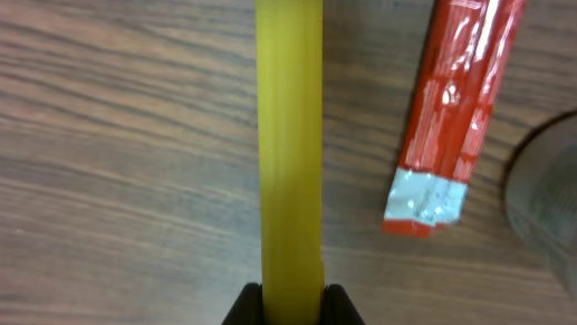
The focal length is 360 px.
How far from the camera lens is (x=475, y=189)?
161mm

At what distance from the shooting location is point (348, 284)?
0.189 meters

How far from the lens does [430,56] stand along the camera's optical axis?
135mm

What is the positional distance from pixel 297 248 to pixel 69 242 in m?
0.171

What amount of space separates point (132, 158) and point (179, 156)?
0.075 ft

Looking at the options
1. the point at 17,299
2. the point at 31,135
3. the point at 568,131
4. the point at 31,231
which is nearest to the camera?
the point at 568,131

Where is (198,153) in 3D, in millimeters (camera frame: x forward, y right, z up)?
(168, -41, 4)

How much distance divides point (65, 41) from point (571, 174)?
200 millimetres

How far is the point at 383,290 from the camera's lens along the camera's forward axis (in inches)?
7.43

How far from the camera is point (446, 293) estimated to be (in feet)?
0.608

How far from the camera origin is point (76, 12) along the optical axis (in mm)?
149

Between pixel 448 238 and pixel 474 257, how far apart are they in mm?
18

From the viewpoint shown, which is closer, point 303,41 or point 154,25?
point 303,41

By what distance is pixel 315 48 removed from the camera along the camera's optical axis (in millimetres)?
71

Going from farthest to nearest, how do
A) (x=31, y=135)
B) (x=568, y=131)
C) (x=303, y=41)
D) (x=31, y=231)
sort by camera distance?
(x=31, y=231), (x=31, y=135), (x=568, y=131), (x=303, y=41)

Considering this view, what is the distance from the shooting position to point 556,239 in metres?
0.119

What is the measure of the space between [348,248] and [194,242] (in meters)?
0.079

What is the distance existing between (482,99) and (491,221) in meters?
0.065

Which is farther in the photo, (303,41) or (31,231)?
(31,231)

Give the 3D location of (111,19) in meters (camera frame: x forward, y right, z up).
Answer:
(0.148, -0.071, 0.057)

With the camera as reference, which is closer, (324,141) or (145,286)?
(324,141)

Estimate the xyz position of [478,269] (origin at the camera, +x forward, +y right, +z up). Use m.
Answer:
(0.178, 0.096, -0.054)

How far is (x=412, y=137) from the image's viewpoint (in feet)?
0.479
